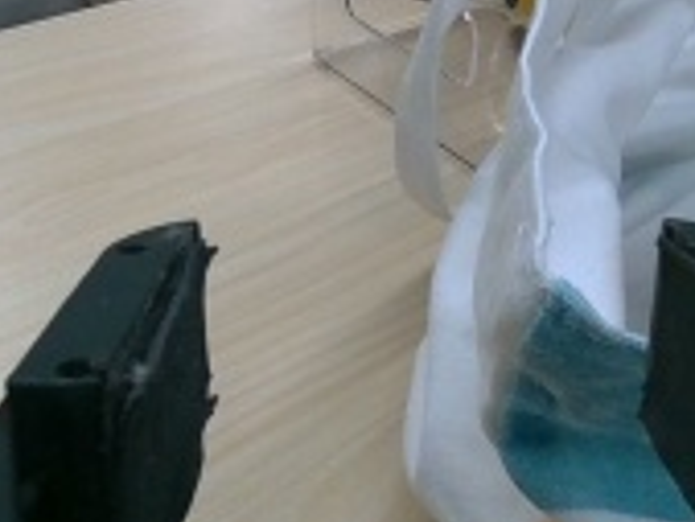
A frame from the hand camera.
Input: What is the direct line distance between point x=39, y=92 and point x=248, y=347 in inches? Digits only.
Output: 7.8
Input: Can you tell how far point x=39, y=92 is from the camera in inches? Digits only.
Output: 16.5
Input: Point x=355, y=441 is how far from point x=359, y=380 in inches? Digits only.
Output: 1.0
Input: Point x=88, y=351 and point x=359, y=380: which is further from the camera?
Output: point x=359, y=380
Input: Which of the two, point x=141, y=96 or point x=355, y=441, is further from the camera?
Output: point x=141, y=96
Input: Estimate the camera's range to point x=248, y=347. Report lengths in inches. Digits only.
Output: 11.7
